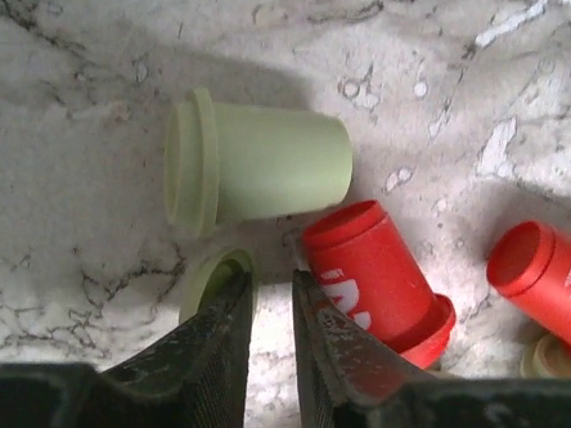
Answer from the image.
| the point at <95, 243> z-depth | 144mm. |
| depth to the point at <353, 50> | 140mm. |
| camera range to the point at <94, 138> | 136mm. |
